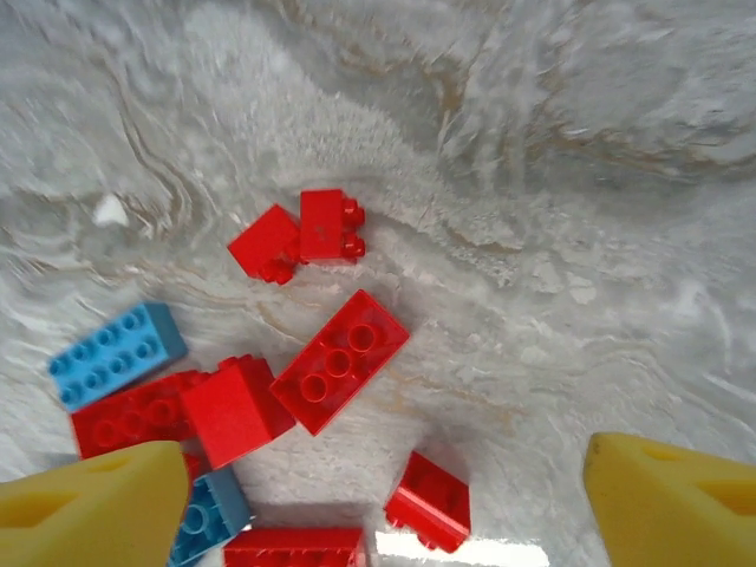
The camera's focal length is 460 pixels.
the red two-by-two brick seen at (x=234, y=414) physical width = 3.6 cm
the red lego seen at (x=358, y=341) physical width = 3.2 cm
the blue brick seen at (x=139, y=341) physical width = 3.2 cm
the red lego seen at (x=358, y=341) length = 6.4 cm
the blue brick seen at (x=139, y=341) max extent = 6.6 cm
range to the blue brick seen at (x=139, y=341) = 23.0 cm
